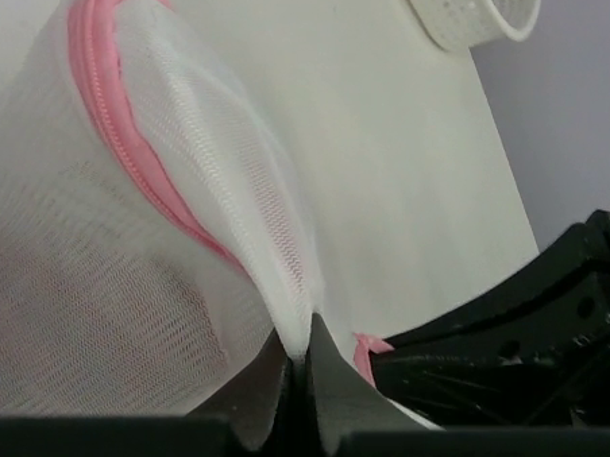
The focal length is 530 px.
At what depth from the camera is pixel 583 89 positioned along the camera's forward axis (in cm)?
71.0

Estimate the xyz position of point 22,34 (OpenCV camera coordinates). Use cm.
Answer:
(-15.3, -10.5, 29.0)

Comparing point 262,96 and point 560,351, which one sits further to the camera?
point 262,96

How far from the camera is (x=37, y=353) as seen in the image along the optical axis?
7.24 inches

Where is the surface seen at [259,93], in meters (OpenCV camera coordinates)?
(-0.034, -0.102, 0.409)

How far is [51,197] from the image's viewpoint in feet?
0.54

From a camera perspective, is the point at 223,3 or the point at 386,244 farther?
the point at 386,244

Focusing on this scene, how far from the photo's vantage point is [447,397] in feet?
0.76

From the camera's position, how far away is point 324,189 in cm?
43.5

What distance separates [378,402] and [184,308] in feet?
0.29

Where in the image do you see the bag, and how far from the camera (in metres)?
(53,285), 0.174 metres

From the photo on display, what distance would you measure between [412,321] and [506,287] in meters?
0.26

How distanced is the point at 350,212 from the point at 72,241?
1.004 ft

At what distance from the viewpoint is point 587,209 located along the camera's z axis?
0.74 metres

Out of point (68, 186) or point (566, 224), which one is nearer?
point (68, 186)

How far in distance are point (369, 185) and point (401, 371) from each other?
26.9 centimetres

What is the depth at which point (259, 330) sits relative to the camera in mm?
148

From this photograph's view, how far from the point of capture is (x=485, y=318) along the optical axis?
0.22m
